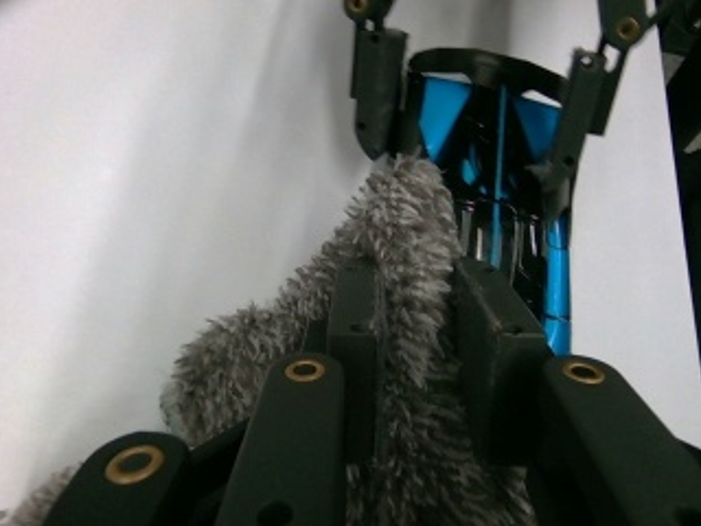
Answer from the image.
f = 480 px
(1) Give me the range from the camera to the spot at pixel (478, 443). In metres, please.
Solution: Somewhere near 0.080 metres.
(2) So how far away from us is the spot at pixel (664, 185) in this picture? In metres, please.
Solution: Looks like 0.192 metres.
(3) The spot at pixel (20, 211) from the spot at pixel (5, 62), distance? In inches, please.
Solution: They're about 2.5 inches apart.
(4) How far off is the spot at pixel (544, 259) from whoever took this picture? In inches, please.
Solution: 5.4 inches or so.
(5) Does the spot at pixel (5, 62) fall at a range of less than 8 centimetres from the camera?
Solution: no
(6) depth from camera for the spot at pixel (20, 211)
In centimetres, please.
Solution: Approximately 16.9 centimetres.
